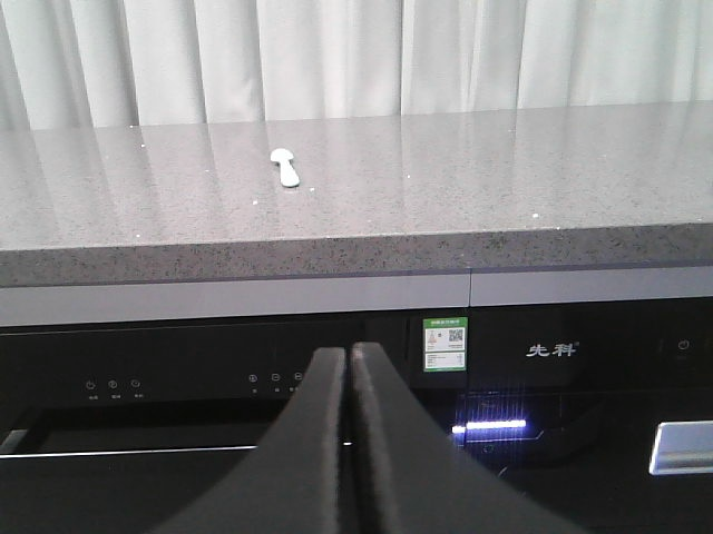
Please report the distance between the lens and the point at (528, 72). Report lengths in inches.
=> Its depth is about 42.1 inches.
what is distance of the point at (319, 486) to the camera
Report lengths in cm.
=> That's 6.8 centimeters.
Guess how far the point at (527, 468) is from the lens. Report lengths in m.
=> The depth is 0.644 meters.
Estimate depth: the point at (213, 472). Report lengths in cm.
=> Around 61.6 centimeters.
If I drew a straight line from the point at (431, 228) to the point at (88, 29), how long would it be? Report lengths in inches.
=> ~35.0 inches
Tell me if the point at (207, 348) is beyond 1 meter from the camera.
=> no
